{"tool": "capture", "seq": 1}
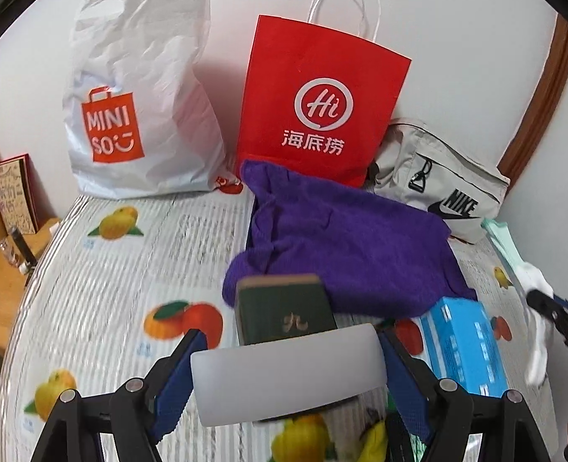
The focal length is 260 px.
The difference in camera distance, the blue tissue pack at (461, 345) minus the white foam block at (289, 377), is 0.129 meters.
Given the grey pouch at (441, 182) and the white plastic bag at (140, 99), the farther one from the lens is the grey pouch.
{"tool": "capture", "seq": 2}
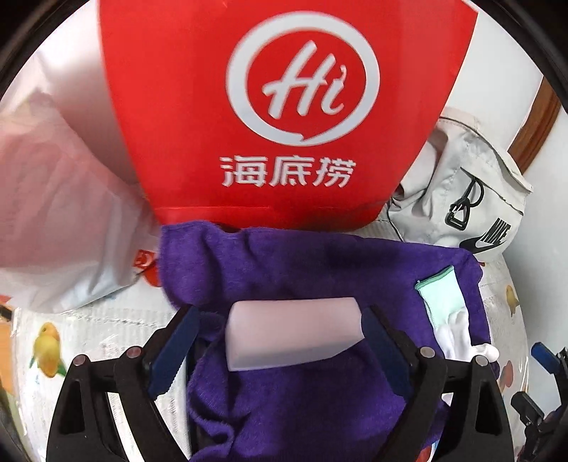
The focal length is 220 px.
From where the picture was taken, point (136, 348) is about 0.067 meters away.
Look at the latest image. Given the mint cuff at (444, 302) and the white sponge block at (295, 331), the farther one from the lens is the mint cuff.
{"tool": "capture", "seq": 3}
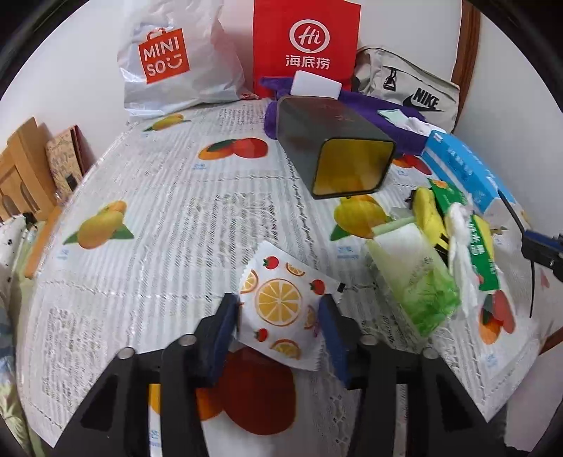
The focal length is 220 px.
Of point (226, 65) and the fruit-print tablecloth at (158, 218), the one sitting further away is point (226, 65).
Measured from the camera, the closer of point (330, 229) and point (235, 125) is point (330, 229).
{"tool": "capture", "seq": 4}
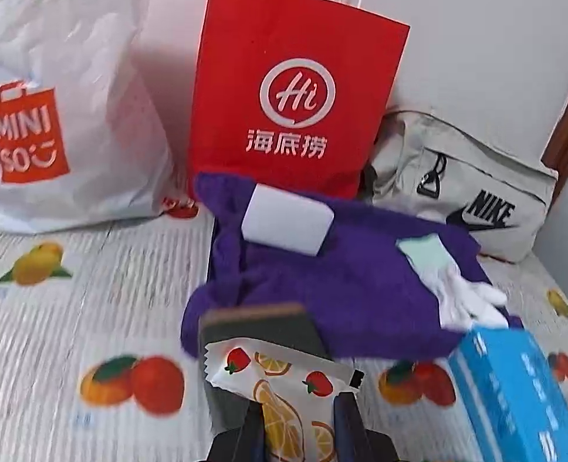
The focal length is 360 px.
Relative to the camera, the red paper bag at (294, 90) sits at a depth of 0.392 meters.
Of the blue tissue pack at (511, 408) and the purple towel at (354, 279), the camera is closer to the blue tissue pack.
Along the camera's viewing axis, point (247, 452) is 0.076 meters out.
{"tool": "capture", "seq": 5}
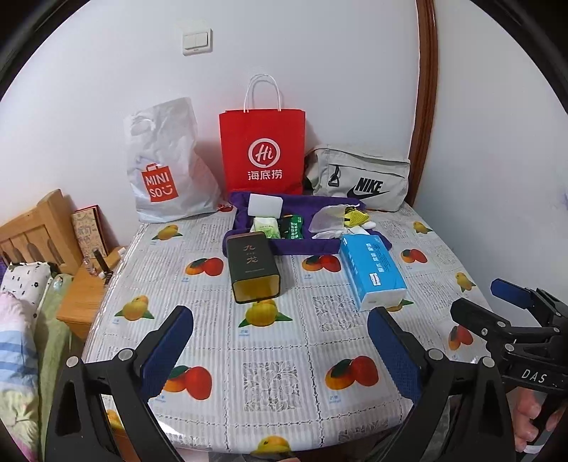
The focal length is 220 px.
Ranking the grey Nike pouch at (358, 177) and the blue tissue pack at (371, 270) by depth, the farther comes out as the grey Nike pouch.
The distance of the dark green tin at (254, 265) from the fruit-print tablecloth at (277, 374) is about 0.178 meters.
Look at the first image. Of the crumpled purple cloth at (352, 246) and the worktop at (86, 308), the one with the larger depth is the crumpled purple cloth.
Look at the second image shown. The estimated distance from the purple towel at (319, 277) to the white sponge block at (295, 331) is 0.089 meters.
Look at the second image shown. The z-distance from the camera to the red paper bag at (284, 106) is 0.104 meters.
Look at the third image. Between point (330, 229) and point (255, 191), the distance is 0.076 meters.
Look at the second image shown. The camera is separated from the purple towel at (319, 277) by 0.194 meters.
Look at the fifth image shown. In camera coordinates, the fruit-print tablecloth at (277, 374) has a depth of 0.277 meters.
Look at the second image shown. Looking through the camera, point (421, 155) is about 0.187 meters away.
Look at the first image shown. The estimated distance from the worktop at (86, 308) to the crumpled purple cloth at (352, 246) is 0.353 meters.
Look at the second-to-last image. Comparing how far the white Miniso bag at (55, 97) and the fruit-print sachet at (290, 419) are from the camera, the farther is the white Miniso bag.
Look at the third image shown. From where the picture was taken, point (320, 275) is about 0.131 meters away.
